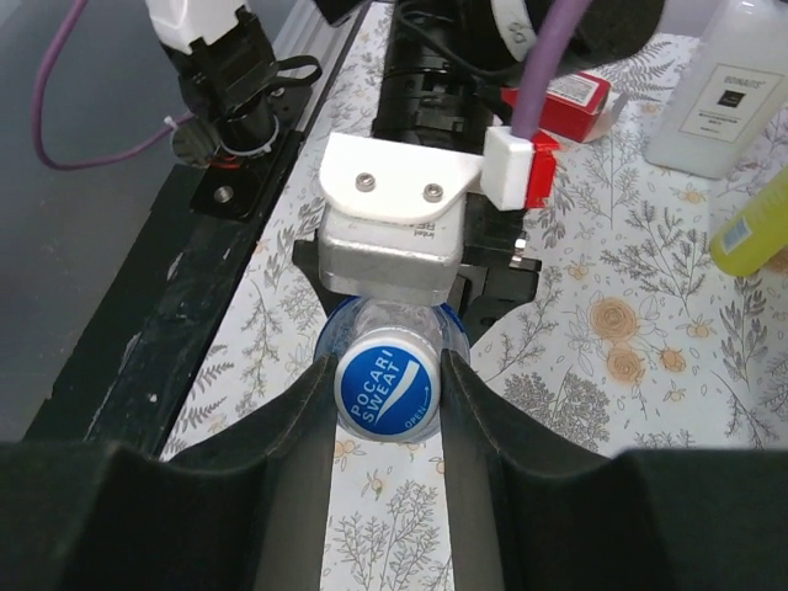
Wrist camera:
<question>Suppose the blue cap at (387, 382) doesn't move. Would the yellow bottle have to travel farther from the camera or closer to the camera to reach it?</question>
<answer>Closer</answer>
<question>If the blue cap at (387, 382) stays put, which way does the label go to reach it, right or left?</question>
<answer>Left</answer>
<question>The yellow bottle: which way does the blue cap at (387, 382) have to move to get there, right or left?</question>
<answer>Right</answer>
<question>In the direction the gripper is pointing, would moving 49 cm take the fingertips beyond the label?</question>
<answer>Yes</answer>
<question>Image-space vertical direction needed to move the blue cap at (387, 382) onto the yellow bottle: up or down?</question>
<answer>Up</answer>
<question>As seen in the frame, should the yellow bottle be carried up or down to reach the label?</question>
<answer>Up</answer>
